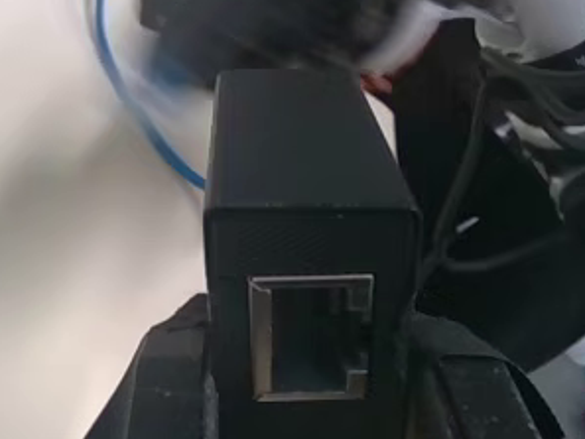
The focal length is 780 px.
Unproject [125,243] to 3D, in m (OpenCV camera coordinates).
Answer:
(-0.077, 0.011, 0.351)

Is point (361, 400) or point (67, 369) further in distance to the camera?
point (67, 369)

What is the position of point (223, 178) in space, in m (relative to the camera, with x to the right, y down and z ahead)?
(-0.007, -0.004, 0.079)

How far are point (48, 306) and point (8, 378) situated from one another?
43 mm

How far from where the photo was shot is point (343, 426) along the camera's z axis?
0.079 meters

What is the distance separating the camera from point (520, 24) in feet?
1.134

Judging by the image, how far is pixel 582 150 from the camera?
1.272 feet

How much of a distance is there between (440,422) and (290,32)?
18.6 centimetres

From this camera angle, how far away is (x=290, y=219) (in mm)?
74

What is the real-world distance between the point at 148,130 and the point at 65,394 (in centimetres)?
20.2

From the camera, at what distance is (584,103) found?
1.208 feet

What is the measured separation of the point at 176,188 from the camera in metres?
0.410

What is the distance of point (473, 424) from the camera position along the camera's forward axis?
0.070 metres

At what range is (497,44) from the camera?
0.360m

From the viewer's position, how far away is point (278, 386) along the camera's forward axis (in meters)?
0.077

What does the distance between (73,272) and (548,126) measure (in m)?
0.231

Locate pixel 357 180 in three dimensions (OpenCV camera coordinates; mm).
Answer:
(6, -4, 79)
